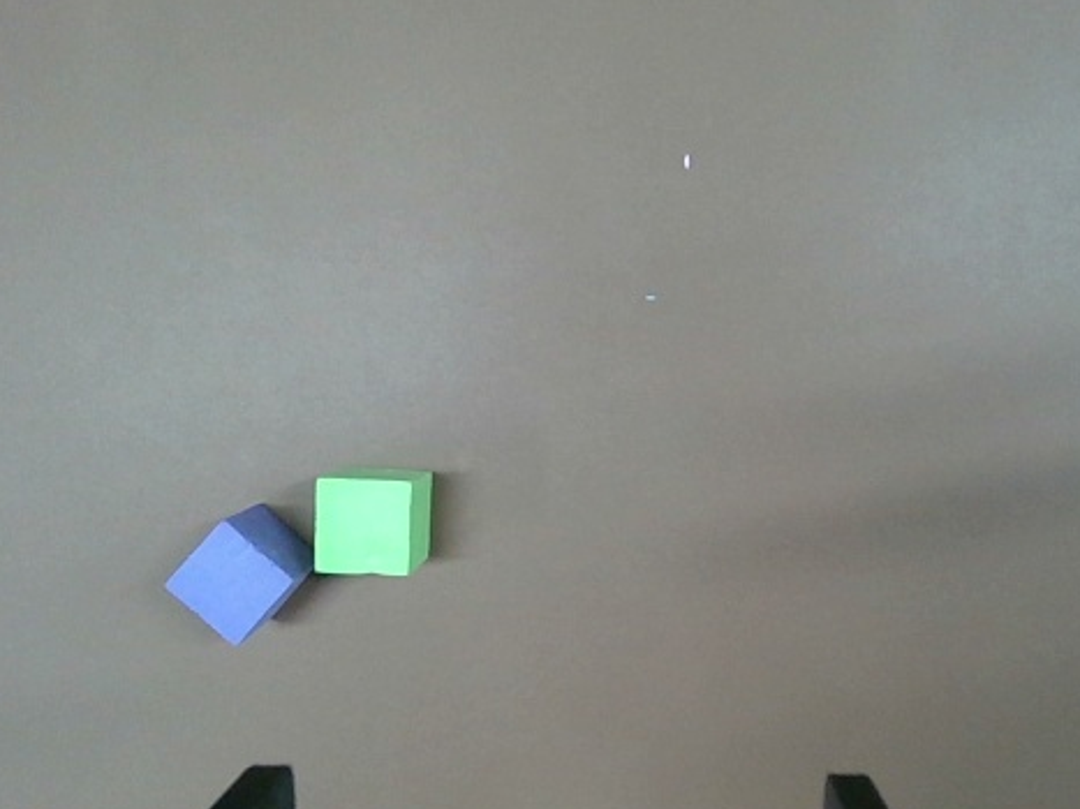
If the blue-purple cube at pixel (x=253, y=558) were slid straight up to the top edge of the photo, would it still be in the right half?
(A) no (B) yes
A
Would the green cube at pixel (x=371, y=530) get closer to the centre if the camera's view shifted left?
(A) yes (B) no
A
